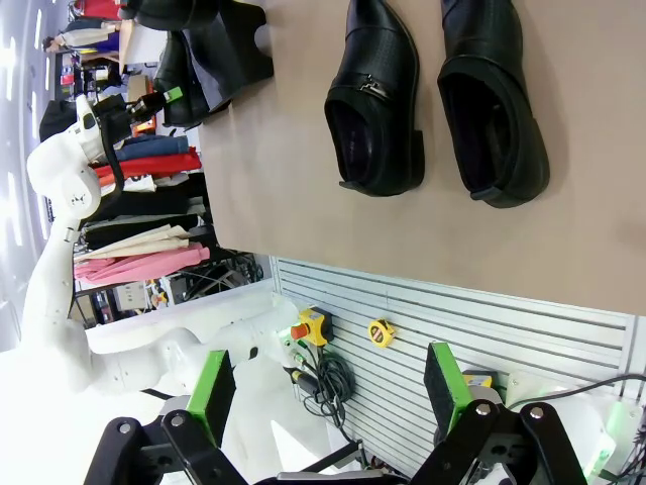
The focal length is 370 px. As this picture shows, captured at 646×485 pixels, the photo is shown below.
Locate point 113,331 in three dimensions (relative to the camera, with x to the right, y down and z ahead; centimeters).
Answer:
(-111.4, 44.3, 168.9)

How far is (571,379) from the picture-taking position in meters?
0.436

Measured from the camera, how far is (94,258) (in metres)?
1.669

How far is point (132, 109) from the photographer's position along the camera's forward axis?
614mm

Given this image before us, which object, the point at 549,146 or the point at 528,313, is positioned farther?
the point at 528,313

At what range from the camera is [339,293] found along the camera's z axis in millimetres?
897

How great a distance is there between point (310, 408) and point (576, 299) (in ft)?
3.173

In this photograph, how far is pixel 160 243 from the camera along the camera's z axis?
1.843 m

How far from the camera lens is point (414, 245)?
48.0 centimetres

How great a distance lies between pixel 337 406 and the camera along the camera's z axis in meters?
0.961

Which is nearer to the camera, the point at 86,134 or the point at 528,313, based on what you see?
the point at 528,313

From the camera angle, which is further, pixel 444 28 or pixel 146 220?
pixel 146 220

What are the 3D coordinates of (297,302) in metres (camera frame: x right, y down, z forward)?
(-0.081, 0.162, 1.080)

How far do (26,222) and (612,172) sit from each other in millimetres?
6821

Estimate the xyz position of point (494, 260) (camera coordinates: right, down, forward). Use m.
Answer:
(0.191, 0.014, 0.384)

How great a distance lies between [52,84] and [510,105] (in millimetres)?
8737

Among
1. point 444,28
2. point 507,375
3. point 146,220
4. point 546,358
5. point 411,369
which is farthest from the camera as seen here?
point 146,220

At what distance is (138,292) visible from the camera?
3714 mm

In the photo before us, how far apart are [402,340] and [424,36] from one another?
0.578m

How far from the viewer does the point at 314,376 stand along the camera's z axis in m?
1.063

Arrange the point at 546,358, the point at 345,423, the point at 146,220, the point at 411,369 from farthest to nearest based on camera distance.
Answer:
1. the point at 146,220
2. the point at 345,423
3. the point at 411,369
4. the point at 546,358

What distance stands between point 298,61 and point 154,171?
1.426 m

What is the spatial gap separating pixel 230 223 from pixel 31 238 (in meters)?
6.008
